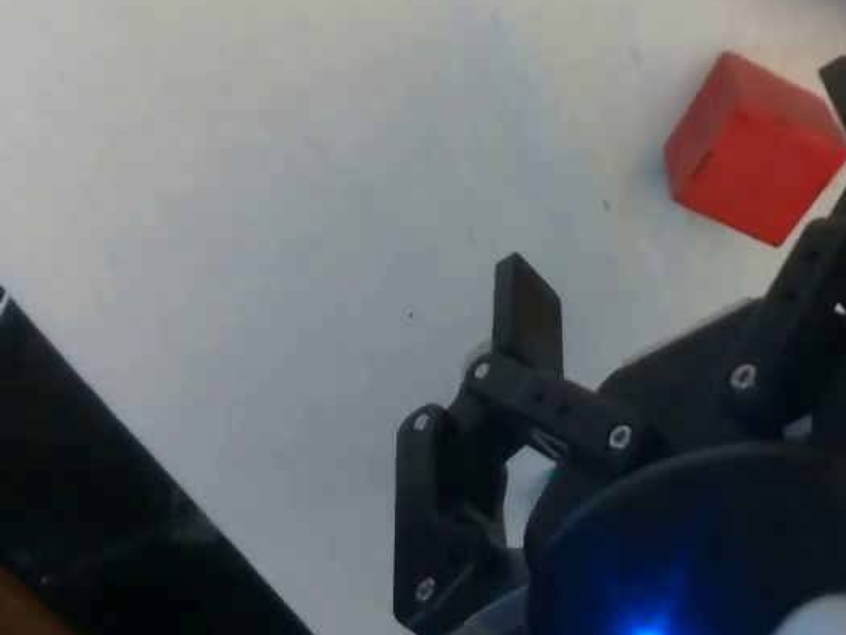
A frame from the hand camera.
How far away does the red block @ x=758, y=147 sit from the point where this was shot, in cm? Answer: Approximately 36.6 cm
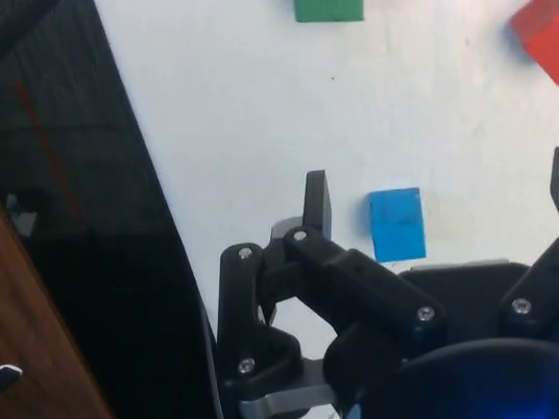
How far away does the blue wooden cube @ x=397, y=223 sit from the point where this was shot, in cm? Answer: Approximately 58.8 cm
